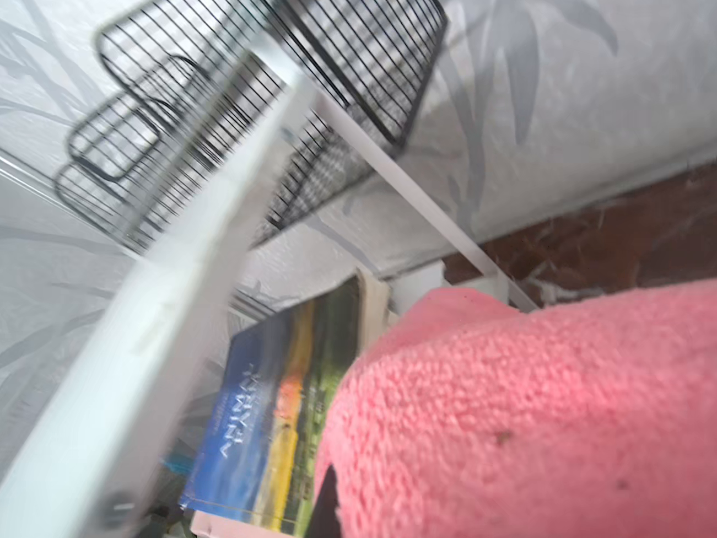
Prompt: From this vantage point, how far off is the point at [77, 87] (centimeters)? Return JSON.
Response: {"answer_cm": 52.8}

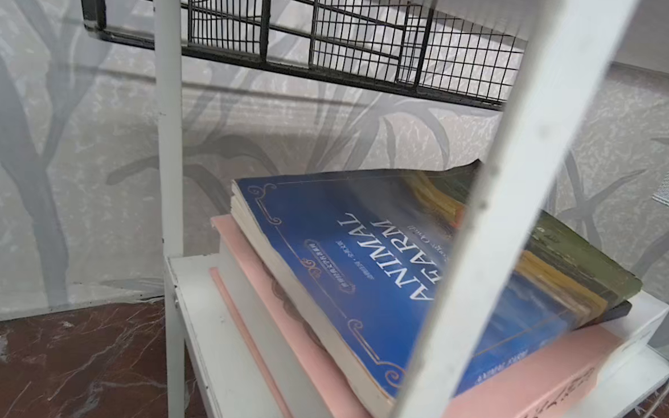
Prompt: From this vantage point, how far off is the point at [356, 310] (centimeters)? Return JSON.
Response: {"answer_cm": 14.6}

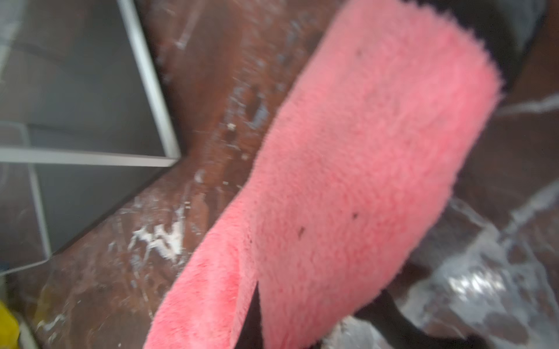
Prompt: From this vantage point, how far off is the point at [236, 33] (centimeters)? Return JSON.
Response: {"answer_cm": 15.1}

